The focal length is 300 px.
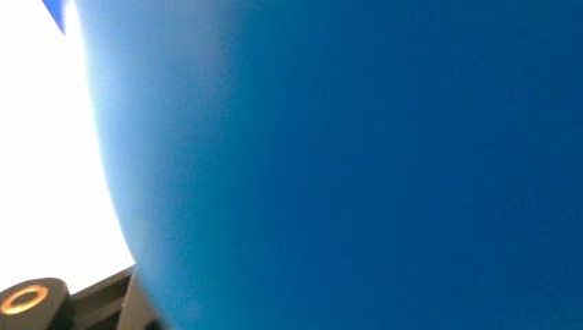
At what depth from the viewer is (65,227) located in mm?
176

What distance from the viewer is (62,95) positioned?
252 mm

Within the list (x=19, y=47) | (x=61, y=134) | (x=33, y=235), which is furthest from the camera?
(x=19, y=47)

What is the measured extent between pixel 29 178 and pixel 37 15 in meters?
0.257

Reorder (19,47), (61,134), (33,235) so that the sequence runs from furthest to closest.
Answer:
1. (19,47)
2. (61,134)
3. (33,235)

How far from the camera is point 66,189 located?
193 millimetres

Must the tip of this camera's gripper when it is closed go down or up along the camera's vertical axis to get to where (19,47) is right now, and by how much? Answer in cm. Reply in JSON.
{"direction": "up", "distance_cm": 12.4}

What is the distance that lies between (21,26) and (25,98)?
14.1 cm

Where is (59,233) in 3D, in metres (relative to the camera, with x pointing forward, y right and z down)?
(0.174, -0.135, 0.040)

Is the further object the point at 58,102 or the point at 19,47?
the point at 19,47

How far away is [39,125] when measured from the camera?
0.230m

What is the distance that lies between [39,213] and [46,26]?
258 millimetres

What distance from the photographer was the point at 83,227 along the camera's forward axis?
0.578 feet

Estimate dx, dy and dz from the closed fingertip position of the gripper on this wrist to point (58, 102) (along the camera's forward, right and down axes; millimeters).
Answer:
(134, -202, -58)

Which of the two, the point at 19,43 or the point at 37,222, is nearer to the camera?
the point at 37,222

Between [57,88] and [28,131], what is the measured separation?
52 millimetres

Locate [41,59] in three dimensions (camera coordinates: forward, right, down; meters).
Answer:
(0.285, -0.239, -0.101)

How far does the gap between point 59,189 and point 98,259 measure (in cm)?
6.4

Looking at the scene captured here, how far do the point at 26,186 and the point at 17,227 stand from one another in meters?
0.032

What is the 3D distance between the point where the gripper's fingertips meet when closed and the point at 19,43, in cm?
36.8

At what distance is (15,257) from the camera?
0.165 m

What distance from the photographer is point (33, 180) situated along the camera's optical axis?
0.647 ft

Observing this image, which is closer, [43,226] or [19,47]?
[43,226]

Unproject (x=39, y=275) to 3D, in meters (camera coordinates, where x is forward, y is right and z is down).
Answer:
(0.158, -0.134, 0.059)

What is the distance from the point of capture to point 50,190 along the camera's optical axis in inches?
7.58

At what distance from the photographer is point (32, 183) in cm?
19.6
